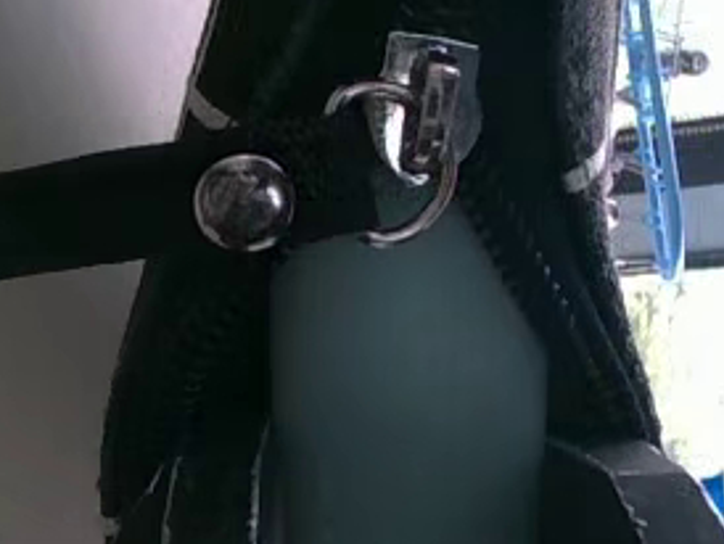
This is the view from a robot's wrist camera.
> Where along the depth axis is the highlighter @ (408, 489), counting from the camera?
I'd say 86 mm.
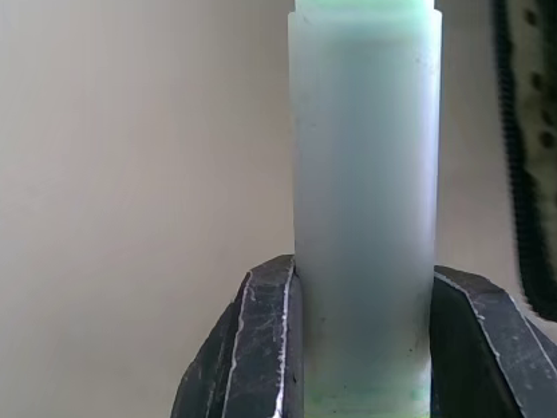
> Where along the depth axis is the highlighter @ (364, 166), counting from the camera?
I'd say 81 mm.
